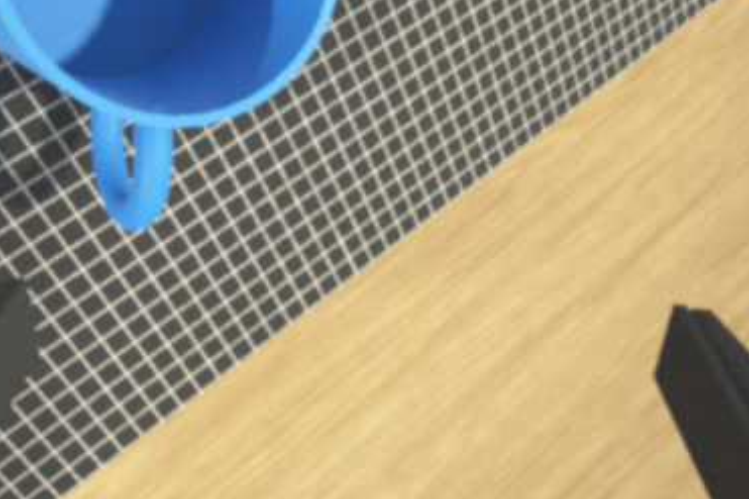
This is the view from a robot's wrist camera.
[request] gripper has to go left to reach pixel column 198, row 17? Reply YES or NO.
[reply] YES.
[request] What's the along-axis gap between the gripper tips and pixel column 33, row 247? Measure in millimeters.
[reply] 129 mm.
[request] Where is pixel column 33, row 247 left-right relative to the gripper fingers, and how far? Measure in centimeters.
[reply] 11.2 cm left.
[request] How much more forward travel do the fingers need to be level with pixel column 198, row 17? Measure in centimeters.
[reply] 17.3 cm.
